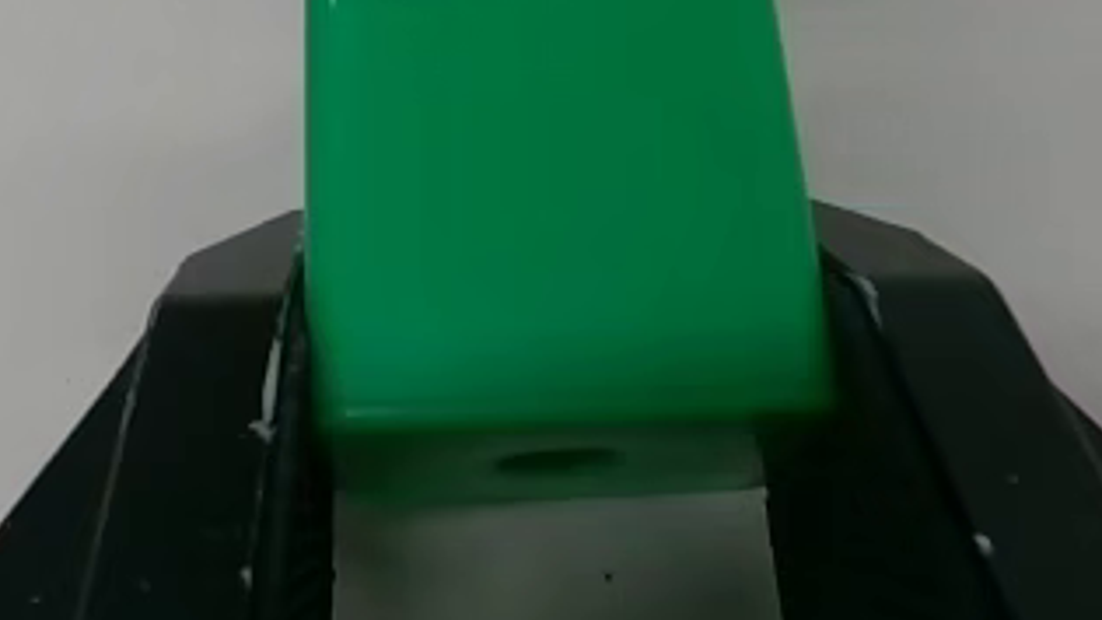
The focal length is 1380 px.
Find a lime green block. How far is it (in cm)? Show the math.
Location: (561, 232)
Edges: (307, 236), (807, 211)
Span in pixels = sqrt((807 - 307)^2 + (236 - 211)^2) = 501 px
True span: about 2.7 cm
Depth = focal length * true span / span in pixels = 1380 * 2.7 / 501 = 7.4 cm
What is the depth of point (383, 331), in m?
0.074
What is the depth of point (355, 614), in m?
0.093
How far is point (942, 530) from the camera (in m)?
0.062
